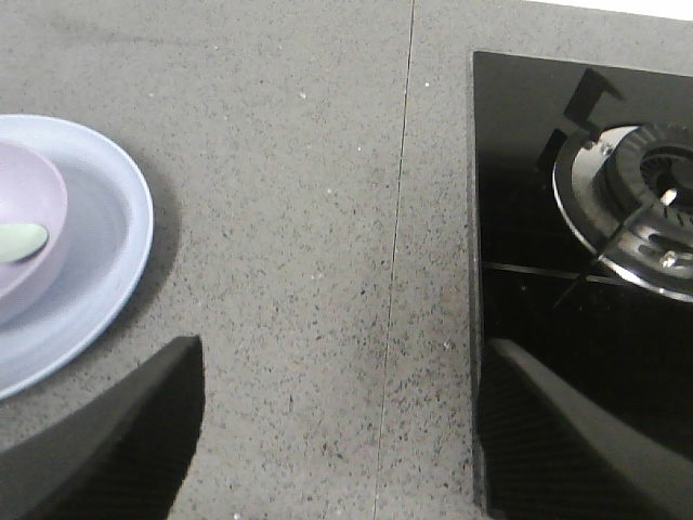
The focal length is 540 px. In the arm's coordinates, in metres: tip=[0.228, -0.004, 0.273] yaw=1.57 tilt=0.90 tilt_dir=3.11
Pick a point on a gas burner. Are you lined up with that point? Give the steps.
Gas burner: at (624, 184)
Where the gripper would land, going straight down: (324, 484)
Offset right in the image ≈ 0.208 m
Offset up in the image ≈ 0.197 m
Image right, in the arm's axes = (cos(yaw), sin(yaw)) = (cos(1.57), sin(1.57)) = (0.001, 1.000)
Image up, in the arm's axes = (-sin(yaw), cos(yaw)) = (-1.000, 0.001)
Move = offset right × image right + offset up × image up = 0.208 × (0.001, 1.000) + 0.197 × (-1.000, 0.001) = (-0.197, 0.208) m
New position = tip + move = (0.228, -0.004) + (-0.197, 0.208) = (0.031, 0.204) m
Length of the move = √((-0.197)² + 0.208²) = 0.286 m
Lined up (within 0.02 m)? 0.286 ≥ 0.02, so no
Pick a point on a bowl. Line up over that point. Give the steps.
Bowl: at (33, 184)
Where the gripper would land, going straight down: (324, 484)
Offset right in the image ≈ -0.196 m
Offset up in the image ≈ 0.176 m
Image right, in the arm's axes = (cos(yaw), sin(yaw)) = (cos(1.57), sin(1.57)) = (0.001, 1.000)
Image up, in the arm's axes = (-sin(yaw), cos(yaw)) = (-1.000, 0.001)
Move = offset right × image right + offset up × image up = -0.196 × (0.001, 1.000) + 0.176 × (-1.000, 0.001) = (-0.176, -0.196) m
New position = tip + move = (0.228, -0.004) + (-0.176, -0.196) = (0.052, -0.200) m
Length of the move = √((-0.176)² + (-0.196)²) = 0.263 m
Lined up before the move (within 0.02 m)? 0.263 ≥ 0.02, so no
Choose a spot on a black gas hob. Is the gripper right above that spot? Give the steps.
Black gas hob: at (590, 302)
Where the gripper would land, going straight down: (324, 484)
Offset right in the image ≈ 0.177 m
Offset up in the image ≈ 0.115 m
Image right, in the arm's axes = (cos(yaw), sin(yaw)) = (cos(1.57), sin(1.57)) = (0.001, 1.000)
Image up, in the arm's axes = (-sin(yaw), cos(yaw)) = (-1.000, 0.001)
Move = offset right × image right + offset up × image up = 0.177 × (0.001, 1.000) + 0.115 × (-1.000, 0.001) = (-0.115, 0.177) m
New position = tip + move = (0.228, -0.004) + (-0.115, 0.177) = (0.113, 0.173) m
Length of the move = √((-0.115)² + 0.177²) = 0.211 m
Lined up (within 0.02 m)? 0.211 ≥ 0.02, so no
